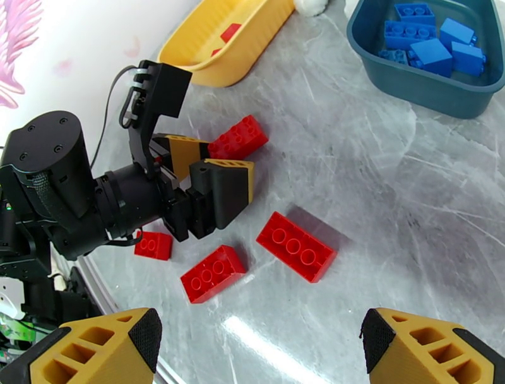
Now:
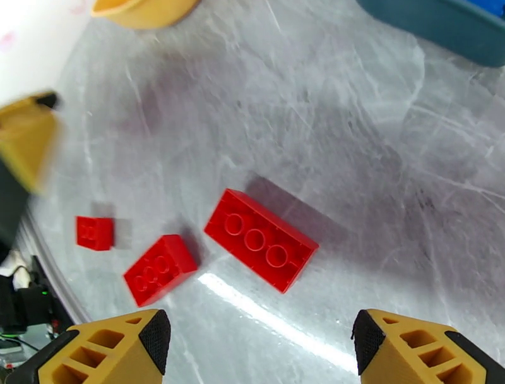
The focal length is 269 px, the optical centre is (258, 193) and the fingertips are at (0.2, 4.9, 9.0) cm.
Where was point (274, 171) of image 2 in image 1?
[307, 203]
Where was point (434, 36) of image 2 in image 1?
[422, 102]
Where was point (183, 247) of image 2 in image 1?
[235, 255]
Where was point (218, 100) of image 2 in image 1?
[268, 151]
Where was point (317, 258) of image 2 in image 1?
[335, 263]
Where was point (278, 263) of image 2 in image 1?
[309, 262]
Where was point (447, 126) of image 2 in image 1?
[430, 167]
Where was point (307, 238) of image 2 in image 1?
[329, 246]
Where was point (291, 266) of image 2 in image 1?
[318, 264]
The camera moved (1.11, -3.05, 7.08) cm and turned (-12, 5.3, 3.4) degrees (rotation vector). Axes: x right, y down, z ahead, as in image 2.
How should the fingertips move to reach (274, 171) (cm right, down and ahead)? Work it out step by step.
Match in image 1: (307, 203)
Lens distortion: small
Corrected for the turn = (307, 203) rotated by (12, -5.3, -3.4) degrees = (281, 144)
Shift in y = 144 − 171 = -27 px
Pixels from centre = 144 − 193 = -49 px
Depth = (focal length × move down − pixels from centre × move ahead) / shift = (269 × (-3.05) − (-49) × 7.08) / (-27) = (-820.45 − (-346.92)) / (-27) = -473.53 / (-27) = 17.5 cm
Right of the camera = (x − centre x) × depth / focal length = (274 − 258) × 17.5 / 269 = 1.0 cm
Down from the camera = (y − centre y) × depth / focal length = (171 − 193) × 17.5 / 269 = -1.4 cm
From the fingertips = (right, down, depth) − fingertips = (1.0, -1.4, 17.5) − (0.2, 4.9, 9.0) = (0.8, -6.3, 8.5) cm
Is that point where the fingertips would close? no
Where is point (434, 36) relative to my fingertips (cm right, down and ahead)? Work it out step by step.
Match in image 1: (422, 102)
Lens distortion: too large to triangulate
Estimated depth ≈ 12.1 cm
Right of the camera ≈ 11.7 cm
Down from the camera ≈ -10.4 cm
From the fingertips = (right, down, depth) − fingertips = (11.7, -10.4, 12.1) − (0.2, 4.9, 9.0) = (11.5, -15.3, 3.1) cm
Is that point where the fingertips would close? no
